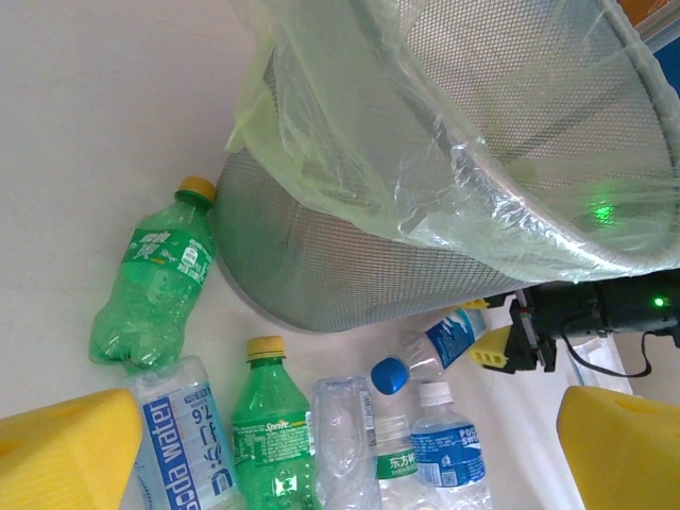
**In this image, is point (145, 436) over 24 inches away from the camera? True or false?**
false

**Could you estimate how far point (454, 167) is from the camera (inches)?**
5.5

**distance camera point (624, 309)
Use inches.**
13.7

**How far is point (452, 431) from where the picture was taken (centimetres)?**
37.8

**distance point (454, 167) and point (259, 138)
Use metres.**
0.123

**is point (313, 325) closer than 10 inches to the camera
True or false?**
false

